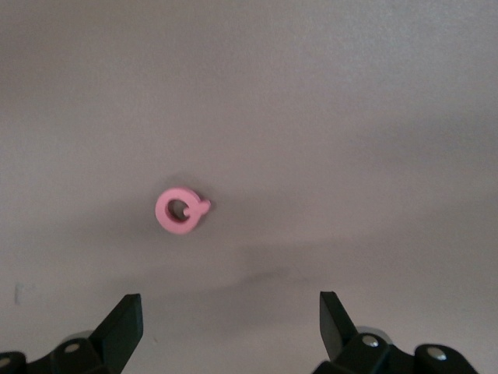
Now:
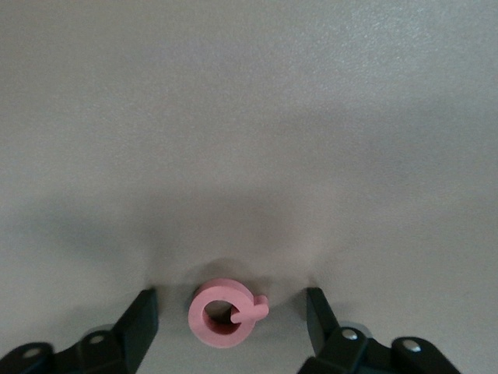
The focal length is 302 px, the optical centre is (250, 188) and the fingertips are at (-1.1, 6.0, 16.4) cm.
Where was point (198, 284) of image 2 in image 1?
[163, 189]
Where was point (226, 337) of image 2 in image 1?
[180, 225]
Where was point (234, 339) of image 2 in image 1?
[186, 226]
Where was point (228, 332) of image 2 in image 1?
[182, 222]
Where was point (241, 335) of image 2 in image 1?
[190, 224]
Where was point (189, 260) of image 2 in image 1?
[159, 173]
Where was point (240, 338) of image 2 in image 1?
[189, 226]
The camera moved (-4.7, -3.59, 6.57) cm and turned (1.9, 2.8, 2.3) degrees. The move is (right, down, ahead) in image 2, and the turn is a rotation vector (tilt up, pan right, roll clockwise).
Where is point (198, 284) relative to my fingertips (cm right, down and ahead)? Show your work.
In image 1: (163, 189)
Lens distortion: small
Corrected for the turn = (163, 189) rotated by (-1.9, -2.8, -2.3) degrees = (147, 203)
Disparity in y = 203 - 284 = -81 px
Pixels from centre = 203 - 188 = 15 px
Depth = (focal length · move down - pixels from centre · move ahead) / disparity = (302 · (-3.59) - 15 · 6.57) / (-81) = (-1084.18 - 98.55) / (-81) = -1182.73 / (-81) = 14.6 cm
Right of the camera = (x - centre x) · depth / focal length = (198 - 250) · 14.6 / 302 = -2.5 cm
Down from the camera = (y - centre y) · depth / focal length = (284 - 188) · 14.6 / 302 = 4.6 cm
From the fingertips = (right, down, depth) - fingertips = (-2.5, 4.6, 14.6) - (-1.1, 6.0, 16.4) = (-1.4, -1.4, -1.8) cm
Between the fingers? maybe
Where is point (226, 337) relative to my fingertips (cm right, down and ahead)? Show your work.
In image 1: (180, 225)
Lens distortion: small
Corrected for the turn = (180, 225) rotated by (-1.9, -2.8, -2.3) degrees = (166, 239)
Disparity in y = 239 - 337 = -98 px
Pixels from centre = 239 - 188 = 51 px
Depth = (focal length · move down - pixels from centre · move ahead) / disparity = (302 · (-3.59) - 51 · 6.57) / (-98) = (-1084.18 - 335.07) / (-98) = -1419.25 / (-98) = 14.5 cm
Right of the camera = (x - centre x) · depth / focal length = (226 - 250) · 14.5 / 302 = -1.2 cm
Down from the camera = (y - centre y) · depth / focal length = (337 - 188) · 14.5 / 302 = 7.2 cm
From the fingertips = (right, down, depth) - fingertips = (-1.2, 7.2, 14.5) - (-1.1, 6.0, 16.4) = (-0.1, 1.2, -1.9) cm
Between the fingers? maybe
